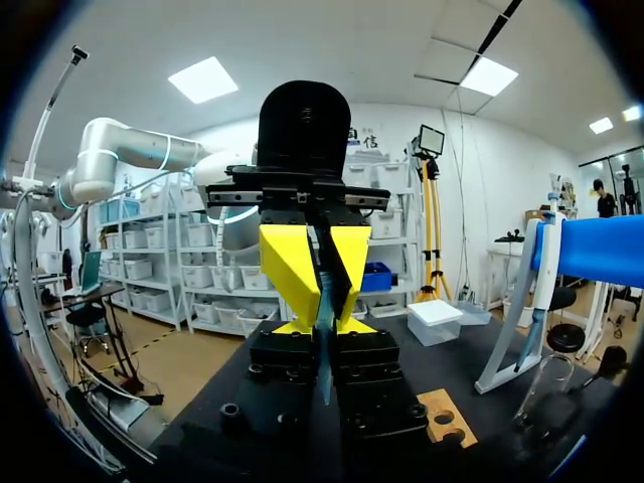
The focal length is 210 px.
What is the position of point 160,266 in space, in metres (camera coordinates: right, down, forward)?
(-2.411, 0.451, 2.370)

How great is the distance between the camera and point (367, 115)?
2.25 meters

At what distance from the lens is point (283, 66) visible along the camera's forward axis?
154.2 centimetres

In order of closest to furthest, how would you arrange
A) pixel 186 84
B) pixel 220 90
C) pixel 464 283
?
1. pixel 186 84
2. pixel 220 90
3. pixel 464 283

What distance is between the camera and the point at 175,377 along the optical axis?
102.6 centimetres

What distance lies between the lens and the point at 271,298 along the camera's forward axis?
2086 millimetres

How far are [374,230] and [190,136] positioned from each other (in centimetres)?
289.1

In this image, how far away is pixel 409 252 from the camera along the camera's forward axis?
6.950 ft

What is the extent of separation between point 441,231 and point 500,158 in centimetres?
160.2

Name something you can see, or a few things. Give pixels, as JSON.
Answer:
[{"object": "clear test tube", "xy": [544, 384]}]

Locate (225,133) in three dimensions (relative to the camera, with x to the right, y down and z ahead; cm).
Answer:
(-134.1, -135.9, 237.4)

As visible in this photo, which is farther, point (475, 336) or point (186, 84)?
point (186, 84)

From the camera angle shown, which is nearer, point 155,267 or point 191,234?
point 191,234

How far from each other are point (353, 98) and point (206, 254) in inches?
102.79

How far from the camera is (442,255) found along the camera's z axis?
218.6 centimetres

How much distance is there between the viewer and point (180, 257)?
185.1 centimetres

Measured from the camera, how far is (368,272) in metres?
1.99

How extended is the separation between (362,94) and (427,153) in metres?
1.22
